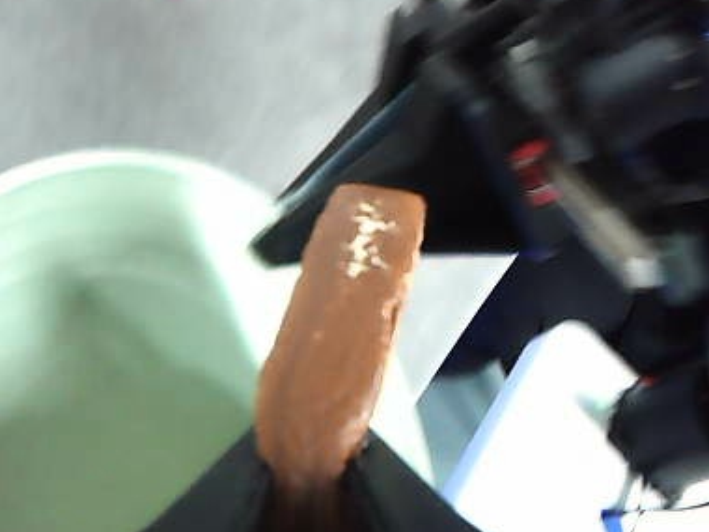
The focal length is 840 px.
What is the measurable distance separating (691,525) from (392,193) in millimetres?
446

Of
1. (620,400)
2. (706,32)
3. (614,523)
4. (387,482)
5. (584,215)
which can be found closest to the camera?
(387,482)

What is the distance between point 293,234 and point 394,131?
38 mm

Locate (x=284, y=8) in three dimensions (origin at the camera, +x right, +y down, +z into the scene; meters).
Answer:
(-0.043, -0.159, 0.521)

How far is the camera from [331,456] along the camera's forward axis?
0.109m

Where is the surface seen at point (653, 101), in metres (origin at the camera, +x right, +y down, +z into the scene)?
(0.070, -0.039, 0.204)

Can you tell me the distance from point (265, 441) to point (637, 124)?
0.138 meters

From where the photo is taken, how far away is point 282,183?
1.489ft

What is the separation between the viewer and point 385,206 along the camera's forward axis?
0.128m

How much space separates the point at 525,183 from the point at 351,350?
11.9cm

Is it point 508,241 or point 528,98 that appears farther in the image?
point 508,241

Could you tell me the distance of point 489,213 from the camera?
0.227m

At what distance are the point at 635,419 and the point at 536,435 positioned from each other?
0.061 m

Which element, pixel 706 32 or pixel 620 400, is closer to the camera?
pixel 706 32

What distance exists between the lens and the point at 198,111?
1.457 ft

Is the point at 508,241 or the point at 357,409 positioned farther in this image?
the point at 508,241

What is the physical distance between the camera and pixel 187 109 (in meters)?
0.441

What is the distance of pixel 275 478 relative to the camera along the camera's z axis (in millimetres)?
109

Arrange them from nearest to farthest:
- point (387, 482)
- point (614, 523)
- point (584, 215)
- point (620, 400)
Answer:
point (387, 482), point (584, 215), point (614, 523), point (620, 400)

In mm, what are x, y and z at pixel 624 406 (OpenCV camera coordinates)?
(158, 82, 507)

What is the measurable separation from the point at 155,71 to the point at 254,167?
7.1 centimetres

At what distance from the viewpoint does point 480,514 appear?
43.2cm

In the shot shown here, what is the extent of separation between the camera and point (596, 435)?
0.497 m
